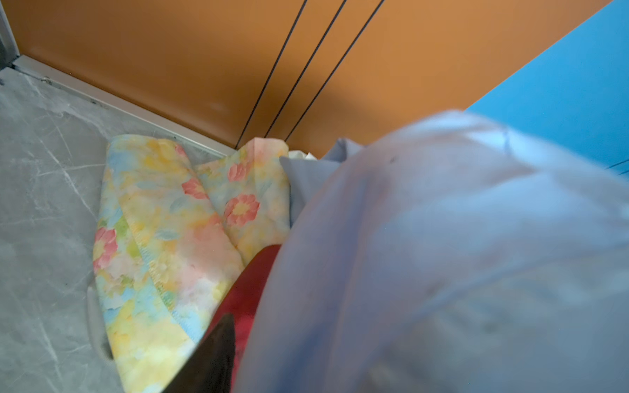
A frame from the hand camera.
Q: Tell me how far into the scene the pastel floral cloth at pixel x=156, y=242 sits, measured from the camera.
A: Somewhere near 9.1 in.
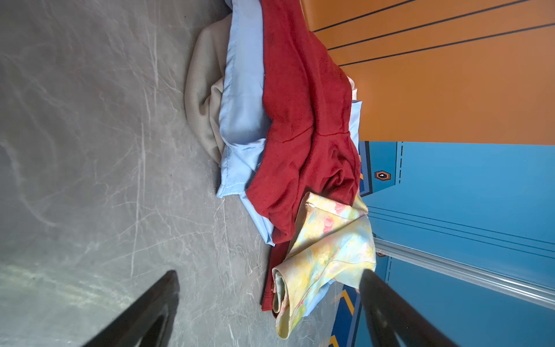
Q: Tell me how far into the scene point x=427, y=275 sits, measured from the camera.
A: Somewhere near 30.7 in.
